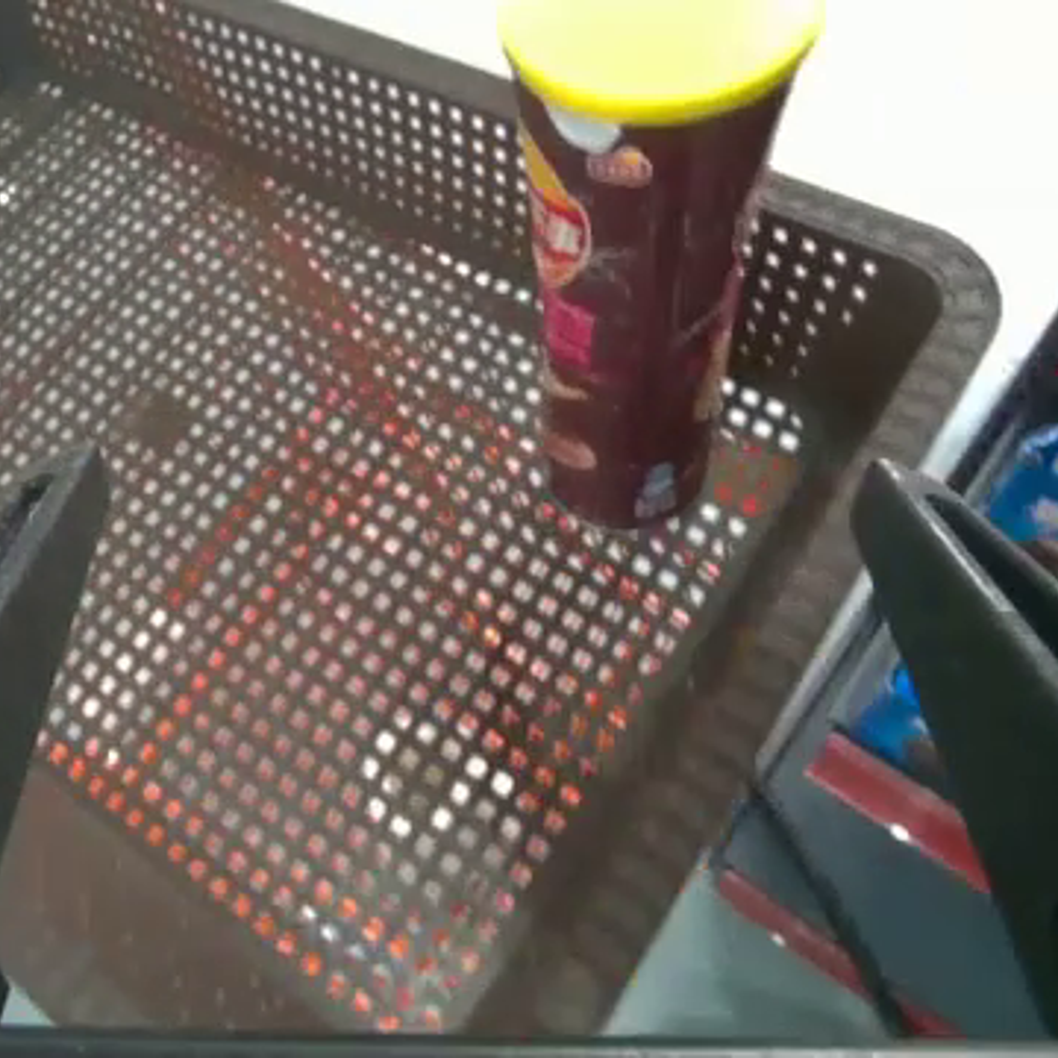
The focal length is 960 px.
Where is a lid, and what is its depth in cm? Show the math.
Position in the image: (627, 60)
Opposite edges: (512, 63), (797, 63)
Size in the image = 797 - 512 = 285 px
Real size: about 5.5 cm
Distance from the camera = focal length * real size / size in the image = 960 * 5.5 / 285 = 18.5 cm
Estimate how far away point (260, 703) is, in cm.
36.9
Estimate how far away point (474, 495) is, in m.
0.388
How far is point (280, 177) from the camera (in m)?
0.481
